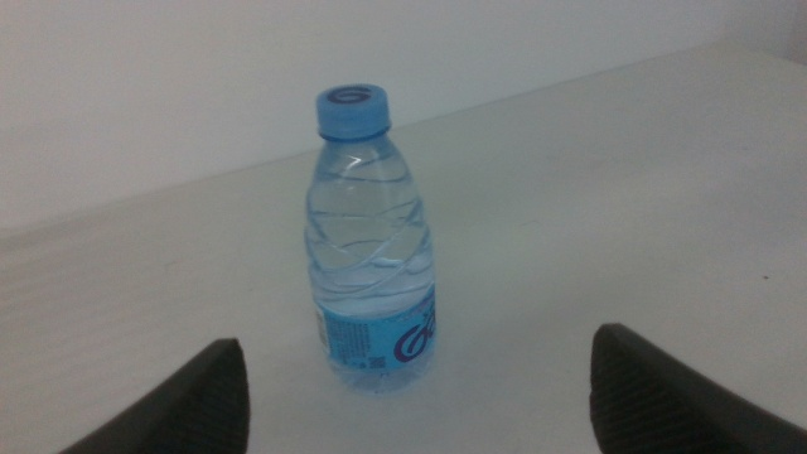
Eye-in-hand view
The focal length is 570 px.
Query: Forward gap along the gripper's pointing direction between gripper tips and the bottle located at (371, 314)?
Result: 0.144 m
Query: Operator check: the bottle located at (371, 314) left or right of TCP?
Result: Left
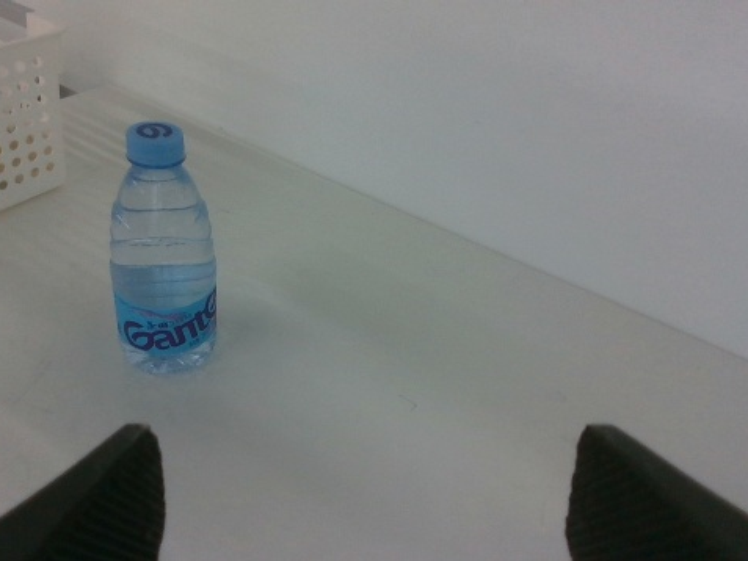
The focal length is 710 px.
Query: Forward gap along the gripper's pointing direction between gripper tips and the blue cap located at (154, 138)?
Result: 0.286 m
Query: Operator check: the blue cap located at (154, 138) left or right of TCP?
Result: Left
